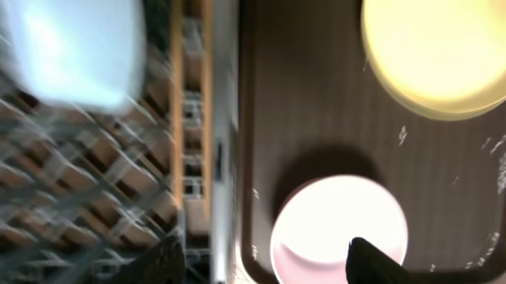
Operator: From the tips of the fingers, how far is it to the white-pinkish bowl at (342, 208) (millimeters)?
Robot: 196
Operator: I need to center on the black tray at (324, 123). Shift left or right?
Robot: right
Operator: How far must the jaws travel forward to reach the level of the black tray at (324, 123) (millimeters)?
Robot: 182
